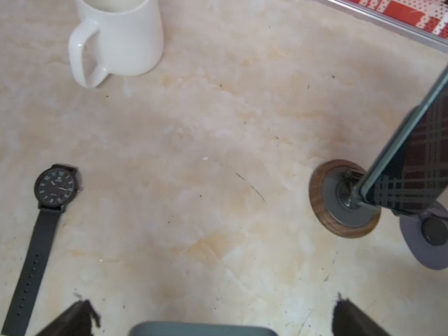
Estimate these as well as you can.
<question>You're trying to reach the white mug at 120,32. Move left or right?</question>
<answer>Left</answer>
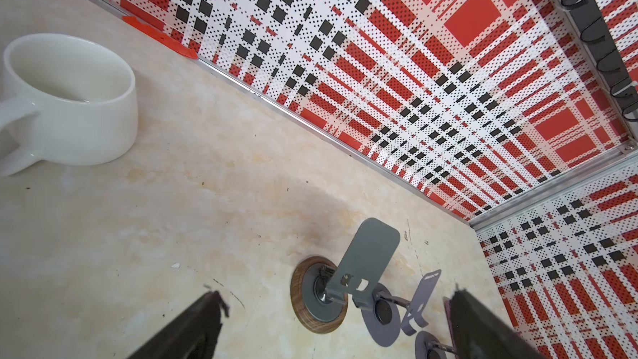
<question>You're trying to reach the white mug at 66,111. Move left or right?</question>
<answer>Left</answer>
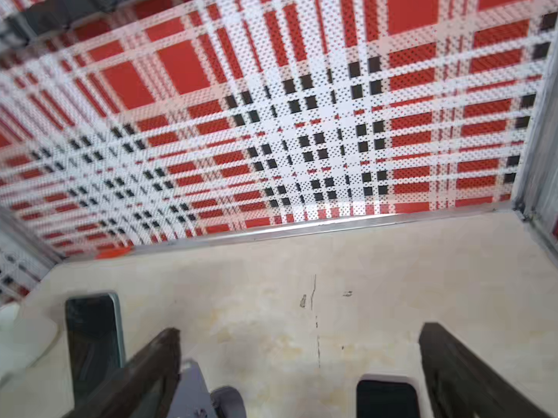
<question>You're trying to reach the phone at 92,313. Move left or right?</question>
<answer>Left</answer>
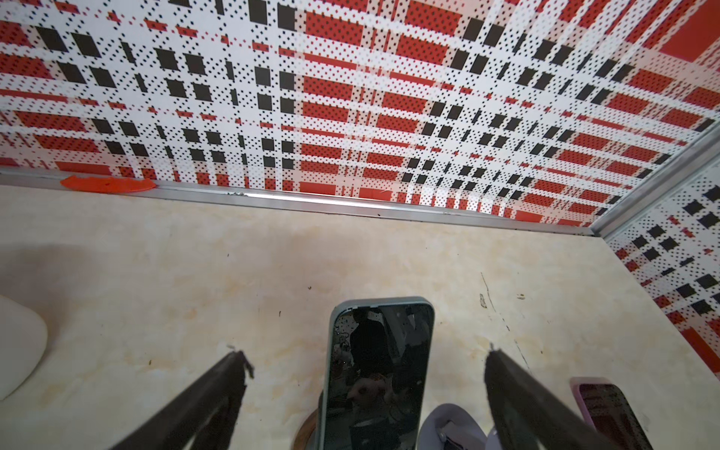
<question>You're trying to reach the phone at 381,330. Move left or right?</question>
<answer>Right</answer>
